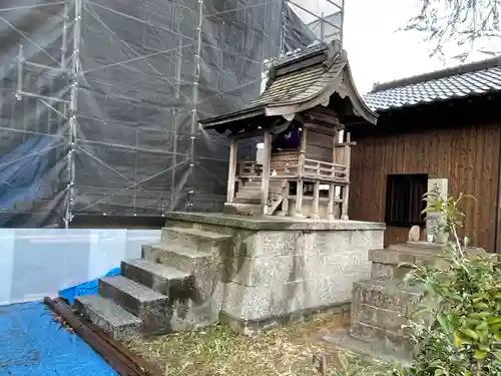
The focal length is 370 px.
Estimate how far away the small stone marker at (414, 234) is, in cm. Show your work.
Edge pixels: (414, 225), (414, 241)
True size across the line of sight ~ 23.9 cm
Size in the image = 241 - 225 = 16 px
Distance from the camera = focal length * true size / size in the image = 370 * 23.9 / 16 = 552.7 cm
